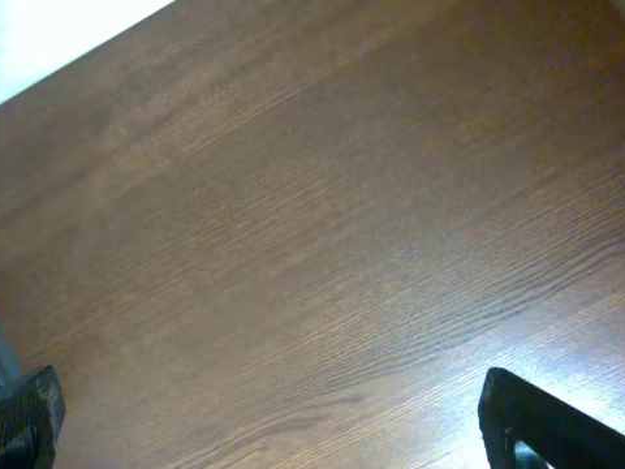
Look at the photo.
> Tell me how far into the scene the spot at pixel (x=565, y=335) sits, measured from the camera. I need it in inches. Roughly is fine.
15 in.
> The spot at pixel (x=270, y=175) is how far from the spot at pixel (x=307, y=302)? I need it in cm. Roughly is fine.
12 cm.
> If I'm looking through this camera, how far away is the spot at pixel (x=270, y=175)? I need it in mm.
394 mm.
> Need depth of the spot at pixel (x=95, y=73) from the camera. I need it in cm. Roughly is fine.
40 cm.
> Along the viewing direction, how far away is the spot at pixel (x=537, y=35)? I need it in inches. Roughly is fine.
16 in.
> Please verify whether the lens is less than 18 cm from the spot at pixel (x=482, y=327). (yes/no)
No.
